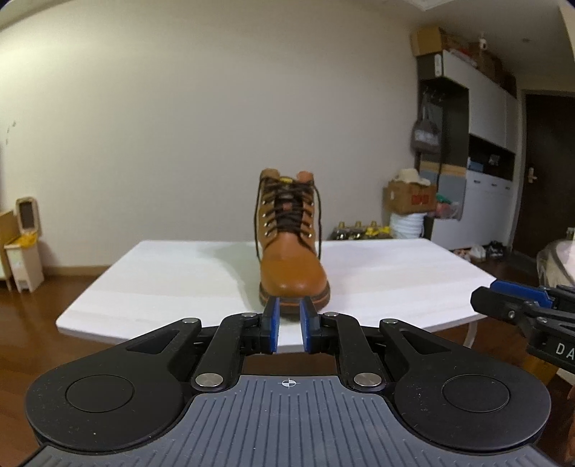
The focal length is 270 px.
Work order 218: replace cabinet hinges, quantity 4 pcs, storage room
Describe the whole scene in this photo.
A brown lace-up boot stands on a white table in a room with a pale wall and a brown floor. Cabinets with cardboard boxes on top are at the right, and more items sit along the table's far edge. Black gripper parts with blue on them fill the bottom of the view.
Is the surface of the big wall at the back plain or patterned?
Plain
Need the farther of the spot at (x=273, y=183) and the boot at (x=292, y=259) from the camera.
The spot at (x=273, y=183).
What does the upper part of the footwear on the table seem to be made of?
It seems to be made of smooth leather.
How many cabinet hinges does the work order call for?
4 pcs
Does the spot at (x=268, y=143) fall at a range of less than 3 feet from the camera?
No.
